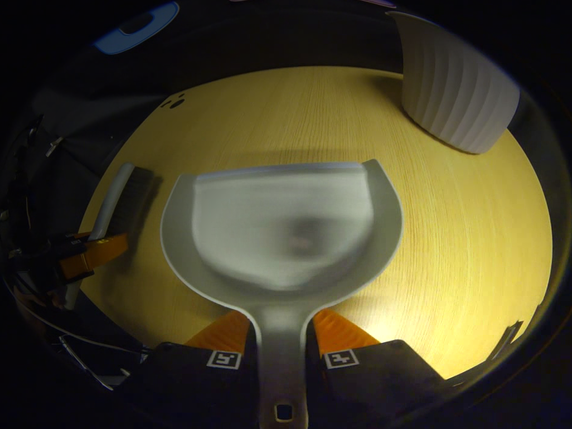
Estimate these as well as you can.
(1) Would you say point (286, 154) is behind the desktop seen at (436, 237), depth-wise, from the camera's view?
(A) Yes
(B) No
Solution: (A) Yes
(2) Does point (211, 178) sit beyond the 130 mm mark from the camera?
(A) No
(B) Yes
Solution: (B) Yes
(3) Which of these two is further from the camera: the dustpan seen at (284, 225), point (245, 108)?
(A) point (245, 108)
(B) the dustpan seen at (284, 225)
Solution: (A) point (245, 108)
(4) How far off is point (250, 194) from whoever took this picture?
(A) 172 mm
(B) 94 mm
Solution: (A) 172 mm
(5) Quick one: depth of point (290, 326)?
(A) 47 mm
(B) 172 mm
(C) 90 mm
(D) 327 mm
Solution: (C) 90 mm
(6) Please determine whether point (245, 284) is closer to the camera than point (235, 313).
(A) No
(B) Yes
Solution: (A) No
